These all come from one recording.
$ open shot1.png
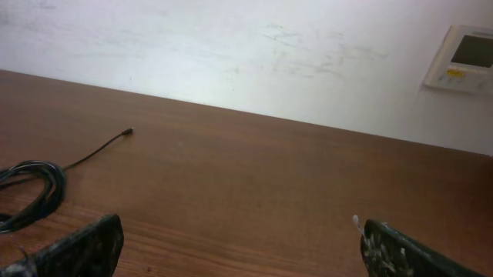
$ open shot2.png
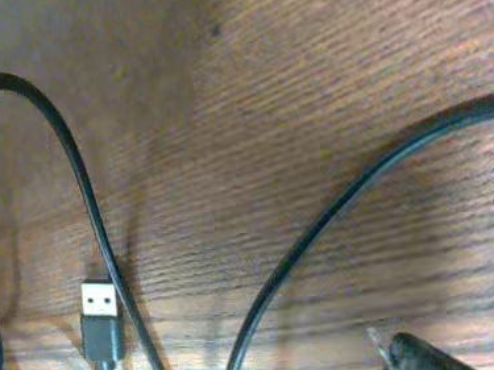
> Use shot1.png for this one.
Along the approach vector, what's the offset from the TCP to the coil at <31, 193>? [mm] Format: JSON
{"result_mm": 181}
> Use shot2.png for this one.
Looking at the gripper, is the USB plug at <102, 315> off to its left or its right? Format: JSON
{"result": "left"}
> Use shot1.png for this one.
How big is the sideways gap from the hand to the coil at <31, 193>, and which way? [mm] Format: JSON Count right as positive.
{"right_mm": -270}
